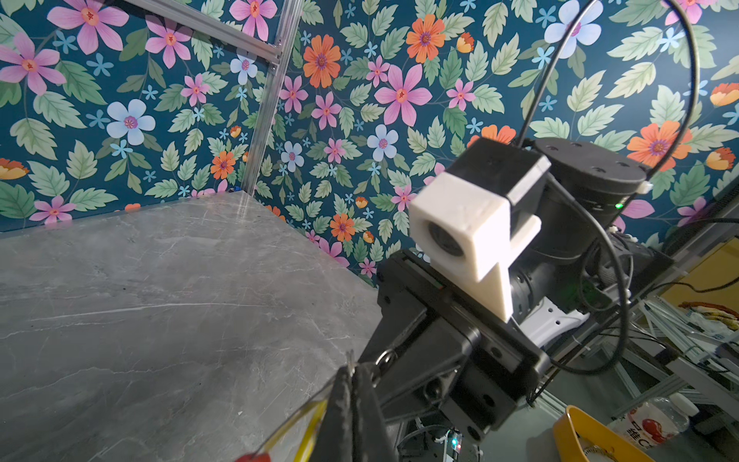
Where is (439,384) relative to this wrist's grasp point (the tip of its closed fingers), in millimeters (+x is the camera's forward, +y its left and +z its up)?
(38, -44, -21)

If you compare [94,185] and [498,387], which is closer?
[498,387]

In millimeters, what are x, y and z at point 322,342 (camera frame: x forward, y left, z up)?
(530, 65, -209)

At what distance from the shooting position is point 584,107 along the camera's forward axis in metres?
0.506

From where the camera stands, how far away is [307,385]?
0.448 metres

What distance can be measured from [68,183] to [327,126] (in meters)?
0.564

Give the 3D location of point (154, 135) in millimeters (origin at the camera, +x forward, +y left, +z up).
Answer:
(573, 444, 205)

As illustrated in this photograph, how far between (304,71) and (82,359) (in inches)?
28.81

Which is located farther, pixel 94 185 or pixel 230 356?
pixel 94 185

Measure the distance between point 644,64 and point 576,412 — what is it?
67.6cm

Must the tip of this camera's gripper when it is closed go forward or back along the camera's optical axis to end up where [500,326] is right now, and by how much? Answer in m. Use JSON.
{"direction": "forward", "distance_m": 0.049}

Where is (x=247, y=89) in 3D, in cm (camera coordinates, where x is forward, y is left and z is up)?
(71.4, 29.5, 37.2)

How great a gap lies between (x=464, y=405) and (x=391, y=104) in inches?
25.31

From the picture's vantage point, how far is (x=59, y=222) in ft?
1.634

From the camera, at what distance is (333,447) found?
60mm

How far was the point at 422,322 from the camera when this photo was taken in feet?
0.507

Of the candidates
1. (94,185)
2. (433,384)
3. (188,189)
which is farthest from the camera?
(188,189)

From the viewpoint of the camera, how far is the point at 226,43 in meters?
0.601

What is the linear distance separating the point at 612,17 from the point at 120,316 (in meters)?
0.958

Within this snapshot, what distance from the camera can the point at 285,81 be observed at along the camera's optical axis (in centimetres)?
75.8

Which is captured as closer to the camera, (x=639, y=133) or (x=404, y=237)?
(x=639, y=133)

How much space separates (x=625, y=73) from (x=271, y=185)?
2.920 ft

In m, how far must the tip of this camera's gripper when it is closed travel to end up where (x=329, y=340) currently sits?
0.477

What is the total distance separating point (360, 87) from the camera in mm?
675

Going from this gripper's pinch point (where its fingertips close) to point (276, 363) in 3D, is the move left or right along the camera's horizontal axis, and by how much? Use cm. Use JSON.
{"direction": "left", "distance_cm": 13.7}

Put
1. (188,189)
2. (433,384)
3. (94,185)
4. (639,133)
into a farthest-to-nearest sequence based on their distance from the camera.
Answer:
(188,189)
(94,185)
(639,133)
(433,384)

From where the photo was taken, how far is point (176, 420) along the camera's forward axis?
0.339 meters
